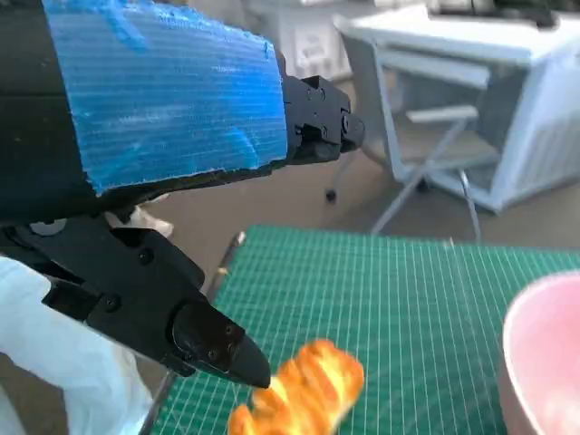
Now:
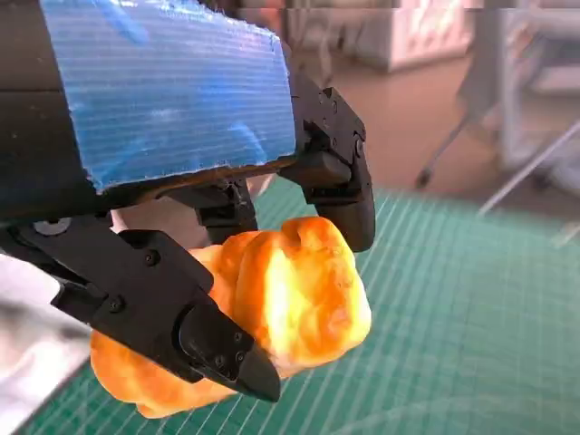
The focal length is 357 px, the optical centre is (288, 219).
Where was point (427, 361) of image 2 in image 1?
[391, 342]
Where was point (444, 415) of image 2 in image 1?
[408, 370]
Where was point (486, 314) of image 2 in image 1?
[416, 308]
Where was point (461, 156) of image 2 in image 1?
[358, 173]
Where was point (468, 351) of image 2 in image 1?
[411, 331]
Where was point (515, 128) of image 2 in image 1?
[398, 153]
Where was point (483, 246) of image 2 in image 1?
[405, 264]
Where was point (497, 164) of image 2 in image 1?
[386, 177]
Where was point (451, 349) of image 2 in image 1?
[403, 332]
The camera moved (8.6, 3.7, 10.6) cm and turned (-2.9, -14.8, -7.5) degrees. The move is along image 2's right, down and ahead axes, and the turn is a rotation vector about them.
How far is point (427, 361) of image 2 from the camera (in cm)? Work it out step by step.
Same point in image 1: (391, 342)
Lens distortion: small
With the camera's turn undone = (391, 342) rotated by (2.9, 14.8, 7.5) degrees = (480, 354)
Disparity in x = 480 - 427 = 53 px
Pixels from centre = 480 - 288 = 192 px
Depth = (focal length * move right - pixels from centre * move ahead) / disparity = (357 * 8.6 - 192 * 10.6) / 53 = (3070.2 - 2035.2) / 53 = 1035 / 53 = 19.5 cm
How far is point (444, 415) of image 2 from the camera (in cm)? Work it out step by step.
Same point in image 1: (408, 370)
Lens distortion: small
With the camera's turn undone = (408, 370) rotated by (2.9, 14.8, 7.5) degrees = (495, 388)
Disparity in x = 495 - 444 = 51 px
Pixels from centre = 495 - 288 = 207 px
Depth = (focal length * move right - pixels from centre * move ahead) / disparity = (357 * 8.6 - 207 * 10.6) / 51 = (3070.2 - 2194.2) / 51 = 876 / 51 = 17.2 cm
